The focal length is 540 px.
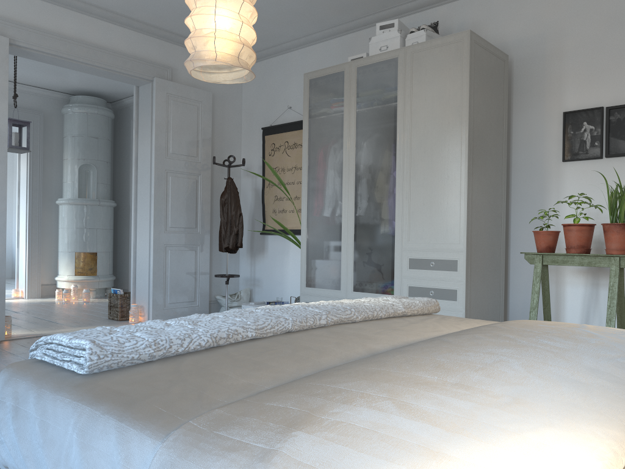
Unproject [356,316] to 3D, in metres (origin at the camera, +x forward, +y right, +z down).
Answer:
(1.72, 0.14, 0.23)

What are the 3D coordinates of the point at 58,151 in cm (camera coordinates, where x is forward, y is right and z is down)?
(751, -352, -129)

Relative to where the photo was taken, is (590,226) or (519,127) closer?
(590,226)

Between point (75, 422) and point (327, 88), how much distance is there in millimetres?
6791

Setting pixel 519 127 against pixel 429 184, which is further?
pixel 519 127

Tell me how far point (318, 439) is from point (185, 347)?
23.9 inches

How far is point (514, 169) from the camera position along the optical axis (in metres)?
3.97

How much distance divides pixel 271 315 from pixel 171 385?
523 millimetres

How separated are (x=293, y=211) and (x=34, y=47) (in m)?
2.63

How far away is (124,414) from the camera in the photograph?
906 mm

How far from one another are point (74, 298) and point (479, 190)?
554 cm

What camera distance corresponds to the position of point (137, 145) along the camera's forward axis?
211 inches

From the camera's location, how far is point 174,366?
1.17 meters

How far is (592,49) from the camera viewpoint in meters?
3.63

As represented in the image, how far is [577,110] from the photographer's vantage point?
3667 mm

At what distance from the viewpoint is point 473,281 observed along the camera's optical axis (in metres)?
3.53

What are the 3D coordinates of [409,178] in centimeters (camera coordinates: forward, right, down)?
(371, 66, -45)

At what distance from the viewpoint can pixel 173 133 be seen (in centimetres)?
526

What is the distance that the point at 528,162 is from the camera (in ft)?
12.8

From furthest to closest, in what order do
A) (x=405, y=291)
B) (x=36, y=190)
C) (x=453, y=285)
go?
(x=36, y=190)
(x=405, y=291)
(x=453, y=285)

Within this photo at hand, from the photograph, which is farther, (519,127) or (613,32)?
(519,127)

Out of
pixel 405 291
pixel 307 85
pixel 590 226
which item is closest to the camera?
pixel 590 226

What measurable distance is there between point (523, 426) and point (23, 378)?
101 cm
